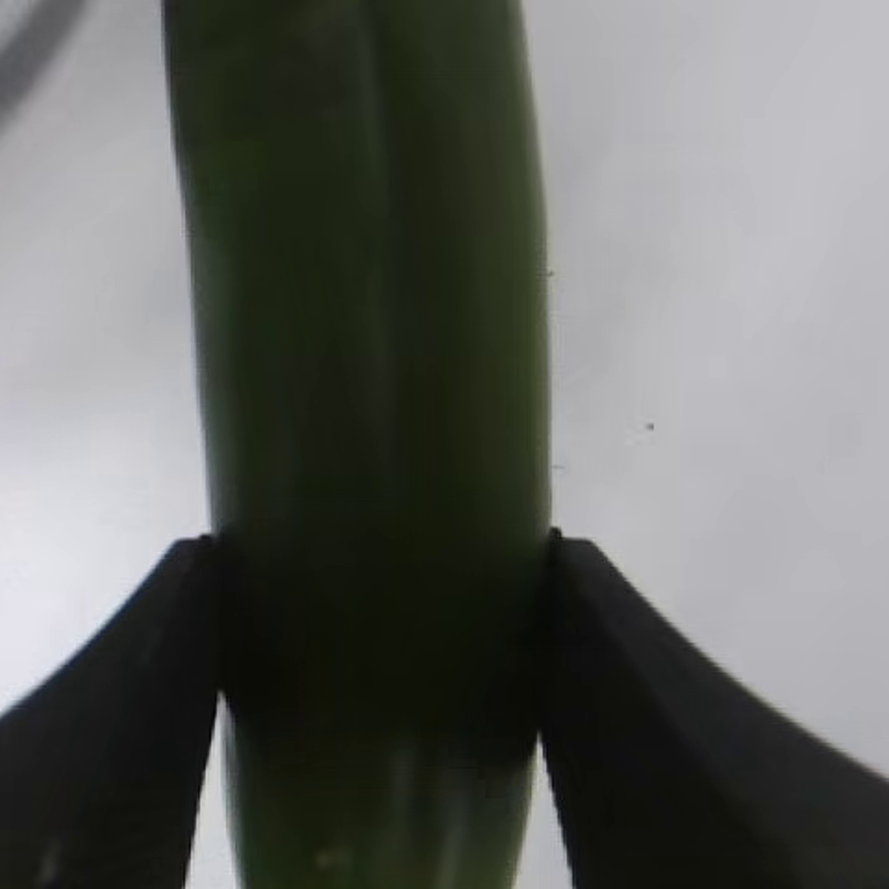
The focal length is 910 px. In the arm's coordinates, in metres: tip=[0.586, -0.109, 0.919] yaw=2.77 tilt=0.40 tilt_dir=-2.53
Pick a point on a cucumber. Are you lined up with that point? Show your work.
Cucumber: pixel (356, 134)
Going straight down, the gripper lands at: (382, 601)
Gap right in the picture: about -0.007 m
Gap up in the picture: about 0.056 m
Picture right, in the arm's axes = (cos(yaw), sin(yaw)) = (cos(2.77), sin(2.77)) = (-0.932, 0.363)
Picture up, in the arm's axes = (-sin(yaw), cos(yaw)) = (-0.363, -0.932)
Move = gap right * picture right + gap up * picture up = -0.007 * (-0.932, 0.363) + 0.056 * (-0.363, -0.932) = (-0.014, -0.055) m
Goal = tip + move = (0.586, -0.109) + (-0.014, -0.055) = (0.572, -0.164) m
Length of the move = sqrt((-0.014)^2 + (-0.055)^2) = 0.057 m
Lined up (within 0.02 m)? 0.057 >= 0.02, so no
